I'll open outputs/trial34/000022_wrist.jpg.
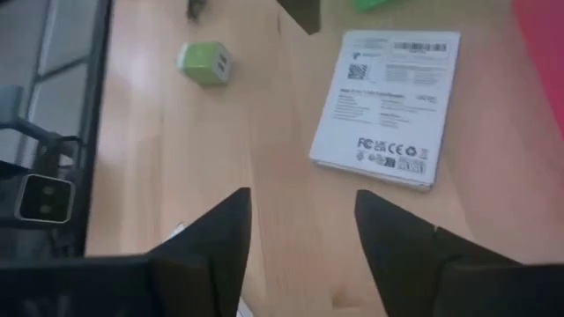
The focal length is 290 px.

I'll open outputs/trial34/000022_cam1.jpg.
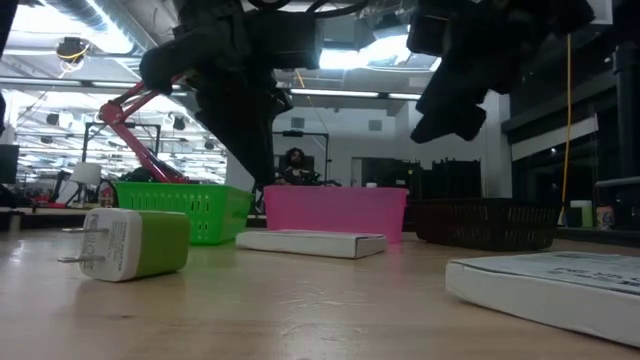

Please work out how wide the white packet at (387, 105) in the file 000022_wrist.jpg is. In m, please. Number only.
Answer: 0.081
